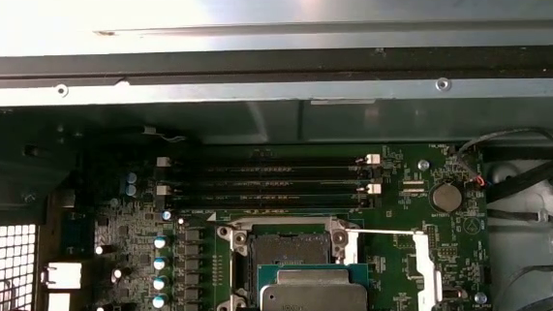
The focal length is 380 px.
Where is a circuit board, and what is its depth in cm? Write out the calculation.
Location: (414, 195)
Edges: (106, 262), (488, 252)
Apparent size = √((488 − 106)² + (262 − 252)²) = 382 px
True size ≈ 27.7 cm
Distance = focal length × true size ÷ apparent size = 380 × 27.7 ÷ 382 = 27.6 cm
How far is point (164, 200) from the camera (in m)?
0.268
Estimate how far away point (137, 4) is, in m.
0.320
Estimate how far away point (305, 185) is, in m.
0.280
